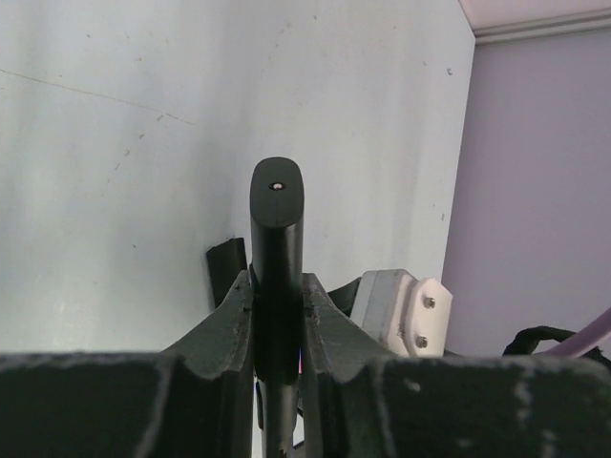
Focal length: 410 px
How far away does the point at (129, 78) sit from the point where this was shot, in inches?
It's about 9.8 in away.
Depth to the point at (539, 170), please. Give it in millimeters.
The depth is 851 mm.
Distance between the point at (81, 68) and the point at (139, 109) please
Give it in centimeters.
~4.1 cm
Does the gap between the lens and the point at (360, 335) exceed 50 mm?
Yes.
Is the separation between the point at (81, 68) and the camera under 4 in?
No.
